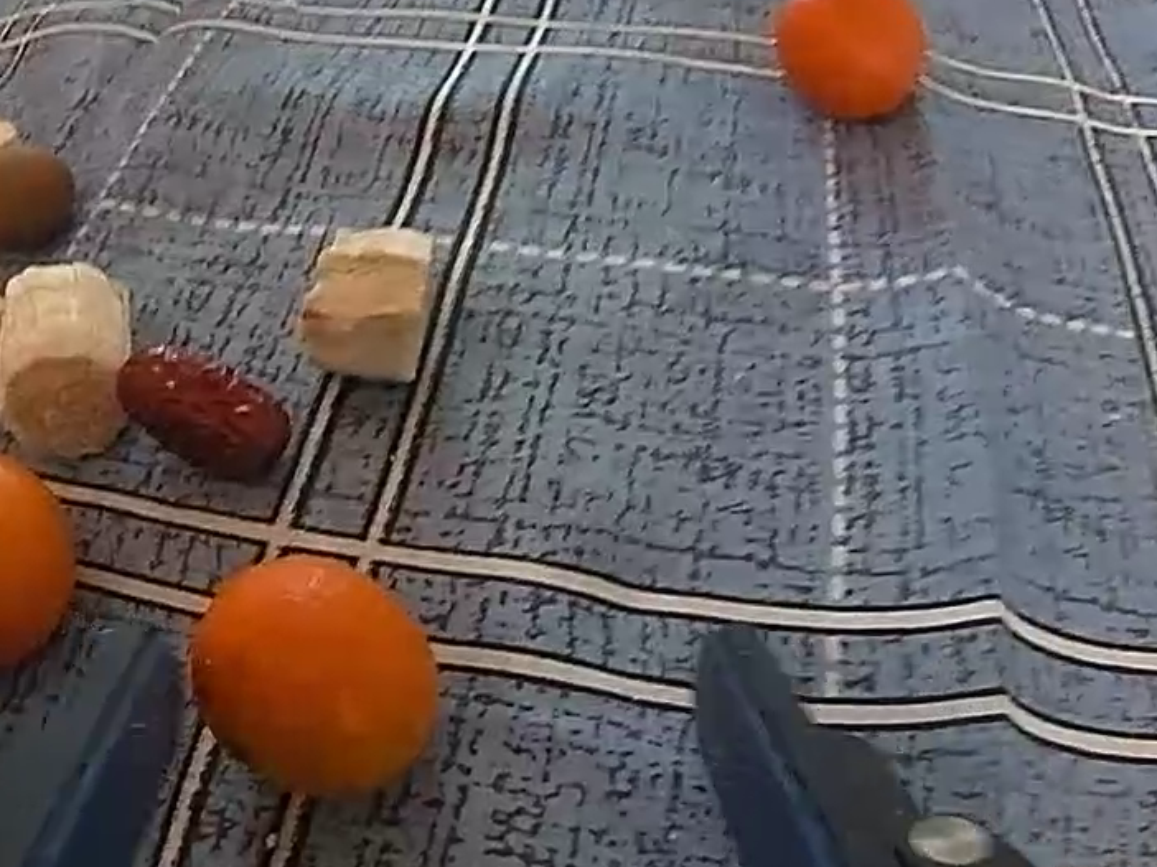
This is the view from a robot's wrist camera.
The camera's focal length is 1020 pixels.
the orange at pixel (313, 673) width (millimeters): 33
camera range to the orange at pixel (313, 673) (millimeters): 115
